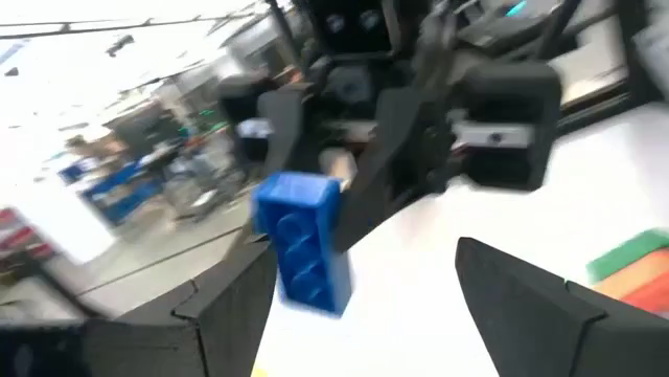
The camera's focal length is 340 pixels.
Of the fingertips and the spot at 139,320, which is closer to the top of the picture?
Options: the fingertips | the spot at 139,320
the fingertips
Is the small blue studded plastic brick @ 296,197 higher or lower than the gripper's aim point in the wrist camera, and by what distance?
up by 0.3 inches
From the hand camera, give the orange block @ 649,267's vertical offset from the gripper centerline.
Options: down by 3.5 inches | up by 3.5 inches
down by 3.5 inches
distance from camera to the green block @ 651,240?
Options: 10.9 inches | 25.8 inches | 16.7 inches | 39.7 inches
10.9 inches
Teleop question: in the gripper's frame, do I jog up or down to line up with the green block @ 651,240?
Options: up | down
down
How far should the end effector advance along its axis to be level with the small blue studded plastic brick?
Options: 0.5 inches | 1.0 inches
1.0 inches
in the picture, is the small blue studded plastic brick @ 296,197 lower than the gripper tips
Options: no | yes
no
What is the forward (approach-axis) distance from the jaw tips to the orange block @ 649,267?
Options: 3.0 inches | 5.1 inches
5.1 inches
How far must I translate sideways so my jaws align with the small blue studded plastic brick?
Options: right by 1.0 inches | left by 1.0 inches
left by 1.0 inches
